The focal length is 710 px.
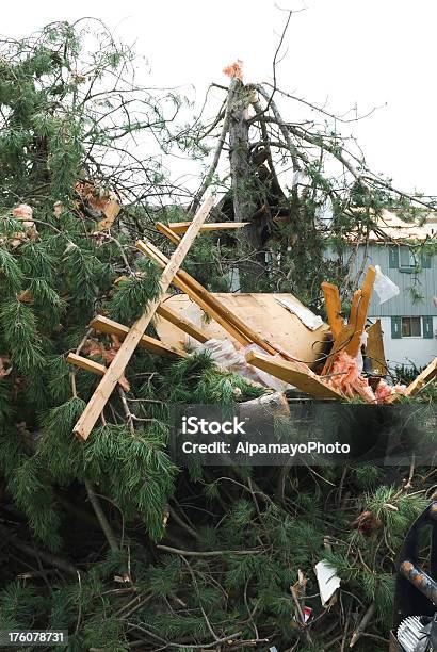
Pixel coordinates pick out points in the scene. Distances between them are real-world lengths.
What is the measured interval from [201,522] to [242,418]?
24.8 inches

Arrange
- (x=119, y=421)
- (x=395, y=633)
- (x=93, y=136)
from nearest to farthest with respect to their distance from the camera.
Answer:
(x=395, y=633) → (x=119, y=421) → (x=93, y=136)

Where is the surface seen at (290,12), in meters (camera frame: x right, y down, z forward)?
(0.52, -2.26, 5.09)

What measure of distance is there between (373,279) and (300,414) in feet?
4.18

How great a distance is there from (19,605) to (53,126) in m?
2.21

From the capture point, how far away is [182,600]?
10.2 feet

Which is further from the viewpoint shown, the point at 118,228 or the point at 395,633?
the point at 118,228

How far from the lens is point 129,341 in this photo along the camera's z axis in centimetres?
306

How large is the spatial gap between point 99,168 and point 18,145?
2.23ft

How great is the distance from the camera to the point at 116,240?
329cm

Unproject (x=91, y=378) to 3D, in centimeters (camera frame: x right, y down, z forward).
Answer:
(-54, 22, 300)

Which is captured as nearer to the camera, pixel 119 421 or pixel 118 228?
pixel 119 421

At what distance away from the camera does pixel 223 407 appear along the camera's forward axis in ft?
10.3

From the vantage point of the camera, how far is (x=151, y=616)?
3.03 meters

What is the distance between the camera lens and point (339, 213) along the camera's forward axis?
5.50 m

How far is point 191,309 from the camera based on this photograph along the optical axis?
13.5 feet

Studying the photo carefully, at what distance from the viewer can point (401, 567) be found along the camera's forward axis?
2492 millimetres

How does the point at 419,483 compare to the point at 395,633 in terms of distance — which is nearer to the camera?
the point at 395,633

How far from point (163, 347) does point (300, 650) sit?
4.77ft

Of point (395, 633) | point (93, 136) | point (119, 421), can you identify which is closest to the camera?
point (395, 633)

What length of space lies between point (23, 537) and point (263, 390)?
146 cm

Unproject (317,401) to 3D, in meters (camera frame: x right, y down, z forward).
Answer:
(0.49, 0.37, 3.50)

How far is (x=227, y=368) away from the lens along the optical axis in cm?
364
